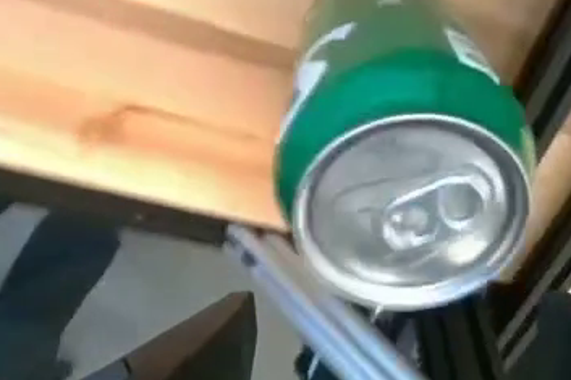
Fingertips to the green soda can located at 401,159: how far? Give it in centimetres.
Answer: 3.2 cm, roughly.
